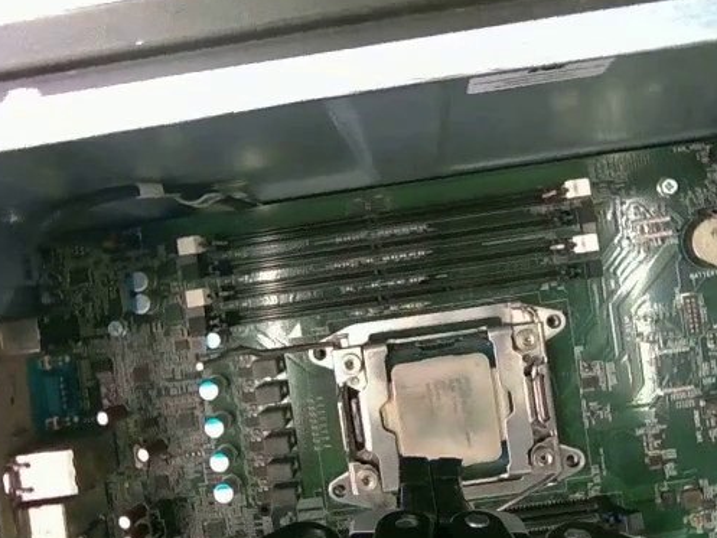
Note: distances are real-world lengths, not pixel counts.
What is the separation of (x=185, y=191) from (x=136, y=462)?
0.114 meters

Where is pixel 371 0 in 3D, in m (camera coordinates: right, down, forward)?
(0.002, -0.038, 0.080)

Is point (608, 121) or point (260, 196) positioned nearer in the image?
point (608, 121)

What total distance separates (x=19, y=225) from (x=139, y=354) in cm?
7.2

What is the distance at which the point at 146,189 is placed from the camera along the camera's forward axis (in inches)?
7.55

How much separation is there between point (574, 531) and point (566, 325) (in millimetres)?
126

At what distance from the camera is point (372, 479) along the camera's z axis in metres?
0.225

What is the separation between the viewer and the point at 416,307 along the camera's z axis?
0.229 metres

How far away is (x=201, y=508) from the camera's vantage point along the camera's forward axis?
0.238 metres

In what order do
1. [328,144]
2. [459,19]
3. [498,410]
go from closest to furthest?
[459,19]
[328,144]
[498,410]

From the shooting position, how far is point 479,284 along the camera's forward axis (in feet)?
0.736

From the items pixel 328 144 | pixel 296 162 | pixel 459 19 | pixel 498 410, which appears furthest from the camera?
pixel 498 410

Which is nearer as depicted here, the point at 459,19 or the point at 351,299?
the point at 459,19

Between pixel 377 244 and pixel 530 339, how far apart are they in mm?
70

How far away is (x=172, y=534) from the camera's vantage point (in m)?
0.238

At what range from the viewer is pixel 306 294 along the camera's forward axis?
23.2 cm

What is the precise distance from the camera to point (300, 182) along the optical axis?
0.713 ft

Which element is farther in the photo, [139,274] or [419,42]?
[139,274]

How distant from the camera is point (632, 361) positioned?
0.724ft

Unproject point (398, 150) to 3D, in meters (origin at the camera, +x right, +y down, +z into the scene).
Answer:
(0.013, -0.036, 0.175)

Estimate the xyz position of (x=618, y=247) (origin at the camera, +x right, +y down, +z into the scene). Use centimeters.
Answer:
(10.3, -0.9, 22.1)

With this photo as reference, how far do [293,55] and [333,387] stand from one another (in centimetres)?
16.9

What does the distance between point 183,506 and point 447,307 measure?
0.444 ft
